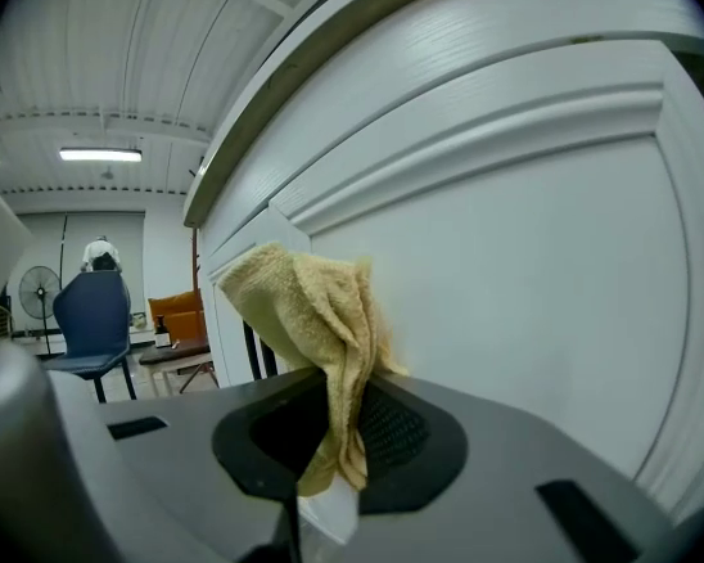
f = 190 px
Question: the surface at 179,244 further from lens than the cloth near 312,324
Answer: Yes

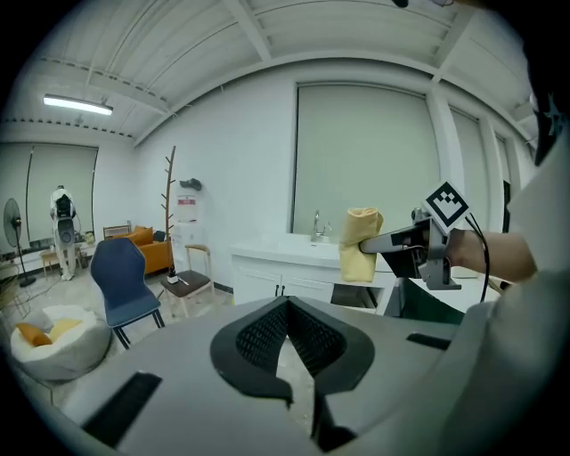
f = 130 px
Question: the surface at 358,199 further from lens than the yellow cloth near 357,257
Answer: Yes

